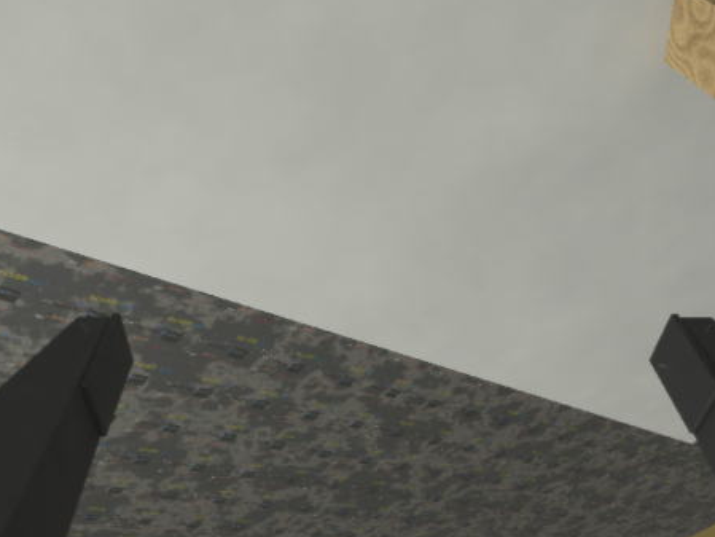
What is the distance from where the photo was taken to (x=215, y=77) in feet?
0.59

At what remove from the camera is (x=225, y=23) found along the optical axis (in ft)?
0.55

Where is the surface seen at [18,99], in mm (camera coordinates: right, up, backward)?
(-103, 51, -171)

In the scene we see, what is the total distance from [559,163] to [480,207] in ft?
0.12

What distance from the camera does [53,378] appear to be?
0.08m

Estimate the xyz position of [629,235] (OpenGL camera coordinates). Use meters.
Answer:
(0.135, 0.017, -0.288)

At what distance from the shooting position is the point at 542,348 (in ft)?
1.13

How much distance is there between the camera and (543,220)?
26.5 cm

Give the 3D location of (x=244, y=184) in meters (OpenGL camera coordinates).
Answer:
(-0.042, 0.032, -0.213)

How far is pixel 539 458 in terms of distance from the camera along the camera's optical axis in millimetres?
2607

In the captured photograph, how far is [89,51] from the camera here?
0.544ft

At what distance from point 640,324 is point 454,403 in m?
1.80

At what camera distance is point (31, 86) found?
16.9cm

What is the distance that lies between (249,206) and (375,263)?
2.63 inches

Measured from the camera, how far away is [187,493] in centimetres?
210.5
